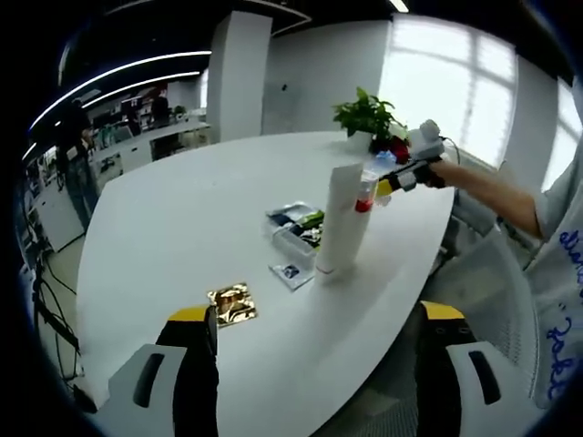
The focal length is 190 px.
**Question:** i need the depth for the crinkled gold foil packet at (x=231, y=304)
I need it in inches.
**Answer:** About 9.6 in

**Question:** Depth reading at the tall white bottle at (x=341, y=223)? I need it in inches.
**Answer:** About 8.9 in

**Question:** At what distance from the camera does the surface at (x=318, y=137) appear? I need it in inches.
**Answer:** About 50.1 in

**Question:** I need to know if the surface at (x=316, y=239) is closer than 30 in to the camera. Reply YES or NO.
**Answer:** YES

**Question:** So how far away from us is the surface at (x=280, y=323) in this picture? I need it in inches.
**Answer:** About 9.1 in

